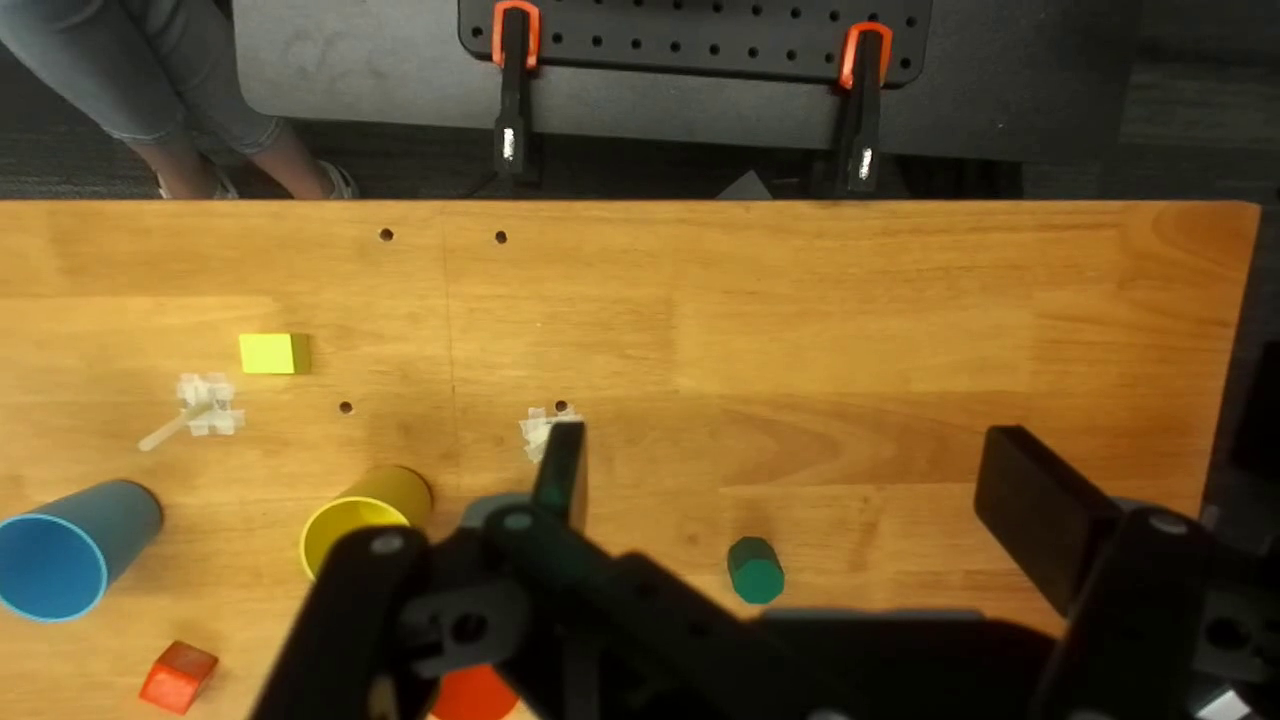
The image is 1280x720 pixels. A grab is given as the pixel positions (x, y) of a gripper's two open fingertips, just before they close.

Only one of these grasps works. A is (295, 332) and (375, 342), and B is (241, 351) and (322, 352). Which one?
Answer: B

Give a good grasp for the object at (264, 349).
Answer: [[283, 376], [288, 318]]

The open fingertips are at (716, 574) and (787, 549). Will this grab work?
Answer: Yes

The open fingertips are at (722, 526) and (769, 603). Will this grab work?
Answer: Yes

